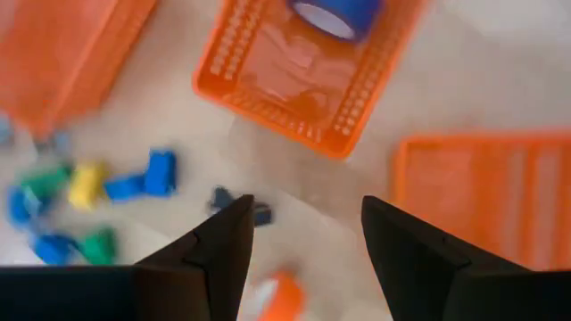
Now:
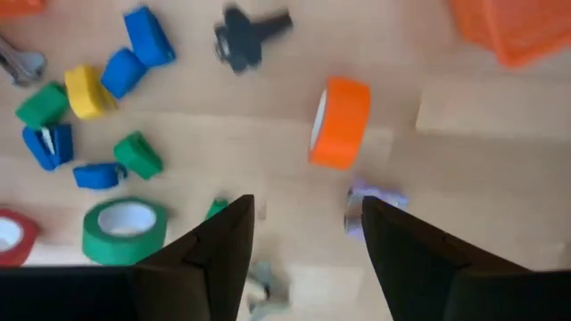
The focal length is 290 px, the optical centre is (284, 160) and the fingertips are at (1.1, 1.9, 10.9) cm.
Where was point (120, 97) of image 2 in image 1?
[114, 204]
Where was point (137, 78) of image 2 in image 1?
[133, 200]
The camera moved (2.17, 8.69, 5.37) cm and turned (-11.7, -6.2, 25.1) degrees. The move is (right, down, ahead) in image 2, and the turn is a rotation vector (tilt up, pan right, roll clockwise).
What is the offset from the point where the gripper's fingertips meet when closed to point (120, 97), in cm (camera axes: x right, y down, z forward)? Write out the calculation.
Match in image 1: (114, 204)
Lens distortion: small
Without the rotation = (114, 204) rotated by (11.7, 6.2, -25.1) degrees = (177, 201)
Disparity in y = 201 − 97 = 104 px
Pixels from centre = 201 − 160 = 41 px
Depth = (focal length × move down − pixels from centre × move ahead) ÷ disparity = (290 × 8.69 − 41 × 5.37) ÷ 104 = (2520.1 − 220.17) ÷ 104 = 2299.93 ÷ 104 = 22.1 cm
Right of the camera = (x − centre x) × depth ÷ focal length = (120 − 284) × 22.1 ÷ 290 = -12.5 cm
Down from the camera = (y − centre y) × depth ÷ focal length = (97 − 160) × 22.1 ÷ 290 = -4.8 cm
From the fingertips = (right, down, depth) − fingertips = (-12.5, -4.8, 22.1) − (1.1, 1.9, 10.9) = (-13.6, -6.7, 11.2) cm
Would closing now pinch that exact spot? no
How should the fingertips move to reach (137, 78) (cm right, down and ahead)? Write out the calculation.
Match in image 1: (133, 200)
Lens distortion: small
Without the rotation = (133, 200) rotated by (11.7, 6.2, -25.1) degrees = (190, 191)
Disparity in y = 191 − 78 = 113 px
Pixels from centre = 191 − 160 = 31 px
Depth = (focal length × move down − pixels from centre × move ahead) ÷ disparity = (290 × 8.69 − 31 × 5.37) ÷ 113 = (2520.1 − 166.47) ÷ 113 = 2353.63 ÷ 113 = 20.8 cm
Right of the camera = (x − centre x) × depth ÷ focal length = (137 − 284) × 20.8 ÷ 290 = -10.5 cm
Down from the camera = (y − centre y) × depth ÷ focal length = (78 − 160) × 20.8 ÷ 290 = -5.9 cm
From the fingertips = (right, down, depth) − fingertips = (-10.5, -5.9, 20.8) − (1.1, 1.9, 10.9) = (-11.6, -7.8, 9.9) cm
Would closing now pinch that exact spot? no
